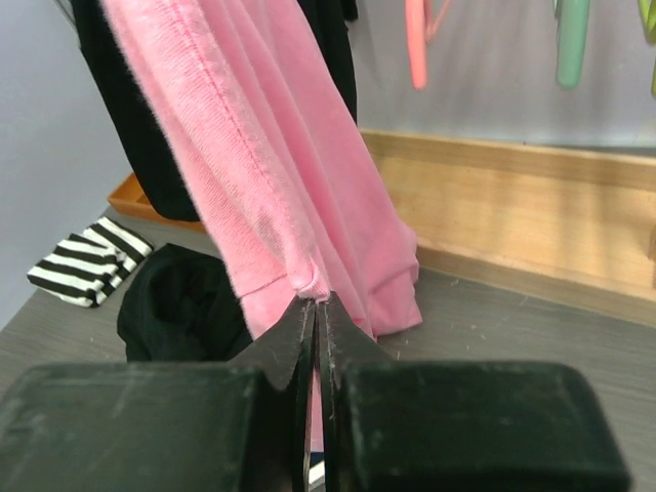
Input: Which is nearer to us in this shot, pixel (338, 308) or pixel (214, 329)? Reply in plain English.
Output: Pixel (338, 308) is nearer the lens.
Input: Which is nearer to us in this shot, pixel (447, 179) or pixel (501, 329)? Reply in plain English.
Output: Pixel (501, 329) is nearer the lens.
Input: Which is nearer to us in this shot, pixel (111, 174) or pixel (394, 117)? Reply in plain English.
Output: Pixel (394, 117) is nearer the lens.
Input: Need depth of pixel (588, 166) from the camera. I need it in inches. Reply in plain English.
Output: Its depth is about 23.1 inches.
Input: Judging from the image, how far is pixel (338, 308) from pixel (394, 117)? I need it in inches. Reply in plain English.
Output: About 29.1 inches.
